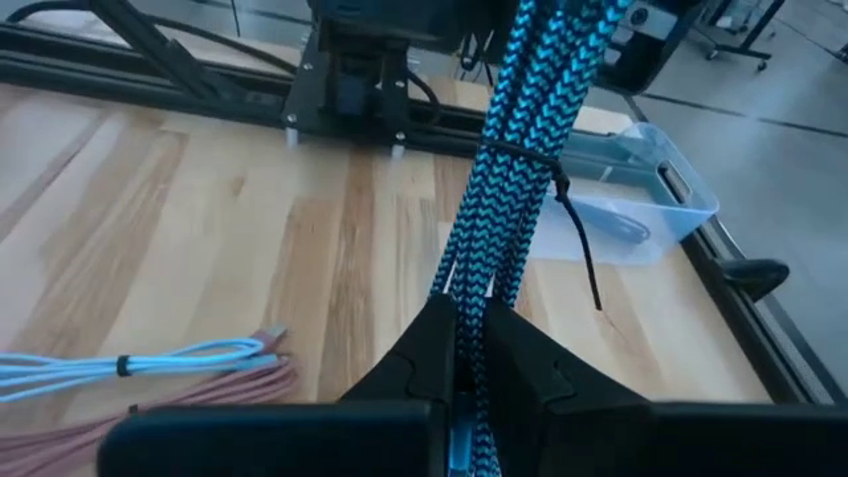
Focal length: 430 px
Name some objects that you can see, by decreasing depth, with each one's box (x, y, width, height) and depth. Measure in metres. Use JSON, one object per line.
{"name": "clear plastic bin", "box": [530, 123, 188, 142], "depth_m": 0.492}
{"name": "light blue cable bundle", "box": [0, 338, 278, 65], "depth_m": 0.223}
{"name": "pink cable bundle", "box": [0, 331, 298, 146], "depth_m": 0.207}
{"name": "light blue cable bundle", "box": [431, 0, 201, 476], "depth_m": 0.089}

